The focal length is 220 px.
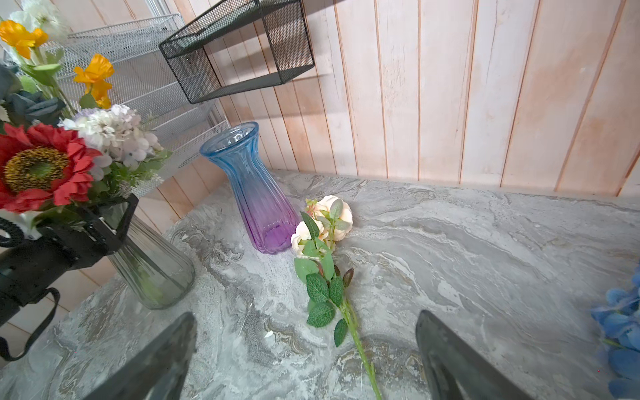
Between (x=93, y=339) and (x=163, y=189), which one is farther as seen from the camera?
(x=163, y=189)

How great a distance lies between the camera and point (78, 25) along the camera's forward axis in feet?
1.691

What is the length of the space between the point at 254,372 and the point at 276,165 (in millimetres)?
571

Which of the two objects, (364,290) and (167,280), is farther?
(167,280)

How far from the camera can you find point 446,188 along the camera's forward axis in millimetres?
435

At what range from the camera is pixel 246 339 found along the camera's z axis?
0.330 metres

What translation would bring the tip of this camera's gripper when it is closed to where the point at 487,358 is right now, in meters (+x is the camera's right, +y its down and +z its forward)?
(0.195, 0.110, 0.140)

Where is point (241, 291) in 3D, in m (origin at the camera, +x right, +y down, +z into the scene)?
(-0.112, 0.160, 0.402)

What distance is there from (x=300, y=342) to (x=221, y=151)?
0.893 ft

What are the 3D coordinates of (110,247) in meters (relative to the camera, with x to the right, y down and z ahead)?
(-0.252, 0.063, 0.291)

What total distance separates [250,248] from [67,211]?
0.938 feet

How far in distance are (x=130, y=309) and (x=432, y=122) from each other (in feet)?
2.273

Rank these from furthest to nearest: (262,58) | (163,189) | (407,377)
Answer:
(163,189) → (262,58) → (407,377)

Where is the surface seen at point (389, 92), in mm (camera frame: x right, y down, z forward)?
(171, -194, 445)

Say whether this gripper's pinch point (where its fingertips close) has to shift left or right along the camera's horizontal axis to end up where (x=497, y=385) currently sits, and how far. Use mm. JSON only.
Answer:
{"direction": "right", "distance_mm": 53}

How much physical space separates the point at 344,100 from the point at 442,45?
19.9 cm

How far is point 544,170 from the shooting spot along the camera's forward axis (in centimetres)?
37.7

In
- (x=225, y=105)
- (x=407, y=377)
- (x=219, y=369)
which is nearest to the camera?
(x=407, y=377)

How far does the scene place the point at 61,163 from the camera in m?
0.237

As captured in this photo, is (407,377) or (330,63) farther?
(330,63)

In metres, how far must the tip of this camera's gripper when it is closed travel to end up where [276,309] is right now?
0.287

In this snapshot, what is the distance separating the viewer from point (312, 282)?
354mm

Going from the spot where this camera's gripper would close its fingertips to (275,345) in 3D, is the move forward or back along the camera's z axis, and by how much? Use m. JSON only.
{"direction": "forward", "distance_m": 0.217}

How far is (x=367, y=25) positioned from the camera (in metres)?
0.405

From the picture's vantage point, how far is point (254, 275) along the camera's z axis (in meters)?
0.421

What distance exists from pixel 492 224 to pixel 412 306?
18.8cm

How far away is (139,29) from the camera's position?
59.0 centimetres
